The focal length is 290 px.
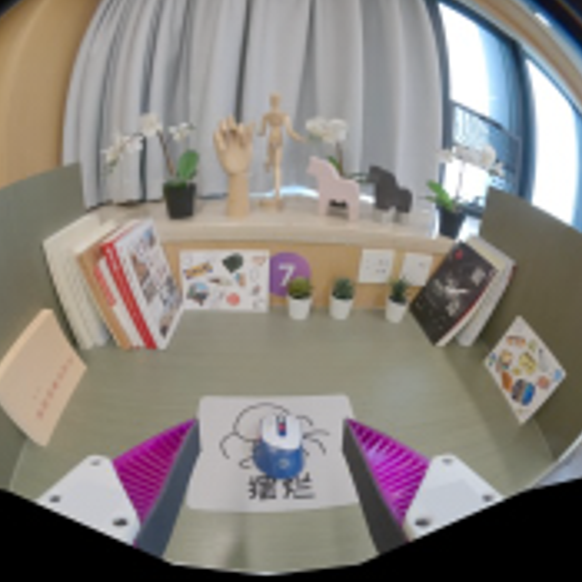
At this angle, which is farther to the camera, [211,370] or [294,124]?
[294,124]

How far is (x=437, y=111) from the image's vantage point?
84.3 cm

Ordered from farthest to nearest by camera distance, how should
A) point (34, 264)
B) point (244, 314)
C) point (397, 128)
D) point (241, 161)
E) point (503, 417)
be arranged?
point (397, 128)
point (244, 314)
point (241, 161)
point (503, 417)
point (34, 264)

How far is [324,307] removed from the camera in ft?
2.47

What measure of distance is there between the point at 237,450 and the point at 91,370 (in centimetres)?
35.2

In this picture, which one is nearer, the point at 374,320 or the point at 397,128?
the point at 374,320

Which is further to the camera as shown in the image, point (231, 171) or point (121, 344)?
point (231, 171)

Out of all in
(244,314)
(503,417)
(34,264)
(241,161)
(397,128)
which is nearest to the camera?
(34,264)

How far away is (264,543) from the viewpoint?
0.26 m

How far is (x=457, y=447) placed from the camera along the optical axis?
388mm

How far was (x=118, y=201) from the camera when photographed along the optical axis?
81.0cm

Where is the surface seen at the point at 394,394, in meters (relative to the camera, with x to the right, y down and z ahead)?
(0.199, 0.190, 0.503)

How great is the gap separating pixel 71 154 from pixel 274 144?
70.3 cm

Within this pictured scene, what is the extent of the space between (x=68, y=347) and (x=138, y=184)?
1.751 feet

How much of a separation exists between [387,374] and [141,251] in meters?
0.55

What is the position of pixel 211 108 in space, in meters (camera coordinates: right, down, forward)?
(-0.232, -0.576, 0.749)

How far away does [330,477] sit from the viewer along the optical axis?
0.35 metres

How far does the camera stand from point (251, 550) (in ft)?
0.80

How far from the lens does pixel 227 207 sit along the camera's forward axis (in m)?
0.68

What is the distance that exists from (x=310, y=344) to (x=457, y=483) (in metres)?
0.55

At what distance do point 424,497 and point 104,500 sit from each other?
0.11 meters

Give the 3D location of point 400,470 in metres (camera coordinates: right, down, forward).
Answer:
(0.046, 0.071, 0.095)

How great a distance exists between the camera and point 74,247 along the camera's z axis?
1.446ft
